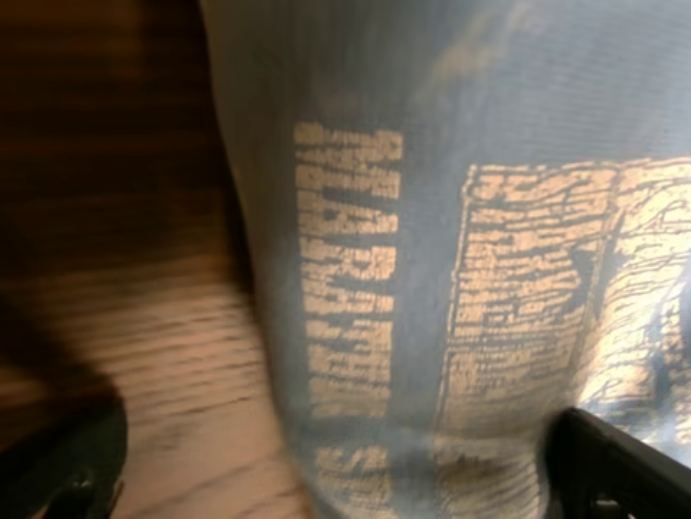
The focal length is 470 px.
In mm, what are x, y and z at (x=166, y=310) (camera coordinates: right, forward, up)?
(-34, 88, -10)

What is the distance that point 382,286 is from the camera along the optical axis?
0.09m

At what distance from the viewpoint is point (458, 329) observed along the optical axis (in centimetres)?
9.3

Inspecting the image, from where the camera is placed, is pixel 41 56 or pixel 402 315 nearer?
pixel 41 56

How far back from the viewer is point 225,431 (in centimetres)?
10.5

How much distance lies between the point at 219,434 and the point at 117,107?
7.2cm

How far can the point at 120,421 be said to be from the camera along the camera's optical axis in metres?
0.10

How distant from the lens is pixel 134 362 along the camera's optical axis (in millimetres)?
91

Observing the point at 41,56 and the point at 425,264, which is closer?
the point at 41,56

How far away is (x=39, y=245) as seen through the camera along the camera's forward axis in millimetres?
75

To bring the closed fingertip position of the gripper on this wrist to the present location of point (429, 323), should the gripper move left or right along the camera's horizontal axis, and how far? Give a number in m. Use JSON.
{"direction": "right", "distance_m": 0.018}

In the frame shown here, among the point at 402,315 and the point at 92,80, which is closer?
the point at 92,80

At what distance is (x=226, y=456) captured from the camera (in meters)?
0.11

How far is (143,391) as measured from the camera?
94 millimetres

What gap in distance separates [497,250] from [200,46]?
0.06 metres

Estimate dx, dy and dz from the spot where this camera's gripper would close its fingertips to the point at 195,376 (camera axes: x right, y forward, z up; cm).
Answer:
(-3.0, 0.2, 1.0)

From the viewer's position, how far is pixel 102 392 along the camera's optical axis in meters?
0.09

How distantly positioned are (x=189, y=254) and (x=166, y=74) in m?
0.03

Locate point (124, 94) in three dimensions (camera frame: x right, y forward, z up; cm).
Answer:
(-3.4, 7.0, 2.5)

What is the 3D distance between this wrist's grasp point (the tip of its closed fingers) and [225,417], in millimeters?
27

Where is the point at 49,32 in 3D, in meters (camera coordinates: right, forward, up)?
(-0.041, 0.065, 0.032)

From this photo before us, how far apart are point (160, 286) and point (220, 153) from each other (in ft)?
0.09
